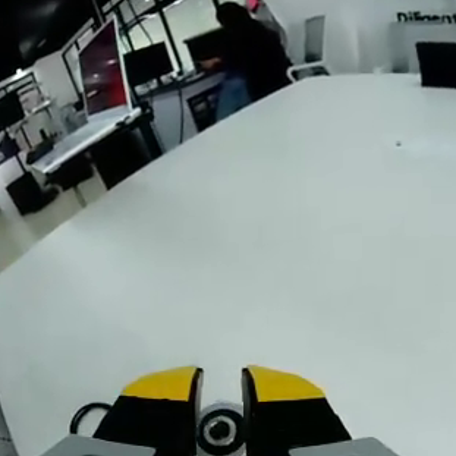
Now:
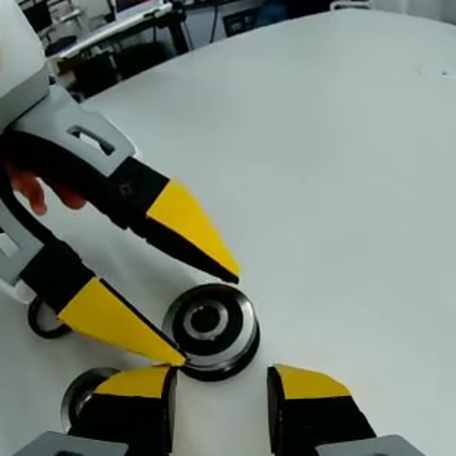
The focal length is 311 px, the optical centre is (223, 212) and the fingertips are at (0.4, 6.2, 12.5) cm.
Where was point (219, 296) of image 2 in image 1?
[228, 413]
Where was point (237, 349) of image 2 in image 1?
[238, 448]
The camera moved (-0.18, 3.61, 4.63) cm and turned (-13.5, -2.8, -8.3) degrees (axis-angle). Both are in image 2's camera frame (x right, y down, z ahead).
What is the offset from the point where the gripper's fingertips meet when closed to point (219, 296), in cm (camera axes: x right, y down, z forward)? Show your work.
In image 1: (228, 413)
Lens distortion: too large to triangulate
Estimated depth ≈ 13.3 cm
Right of the camera = (x − centre x) × depth ÷ focal length = (219 − 223) × 13.3 ÷ 311 = -0.2 cm
Down from the camera = (y − centre y) × depth ÷ focal length = (296 − 212) × 13.3 ÷ 311 = 3.6 cm
Offset = (right, down, depth) − fingertips = (-0.2, 3.6, 13.3) − (0.4, 6.2, 12.5) = (-0.6, -2.6, 0.8) cm
Would closing now pinch that exact spot? no
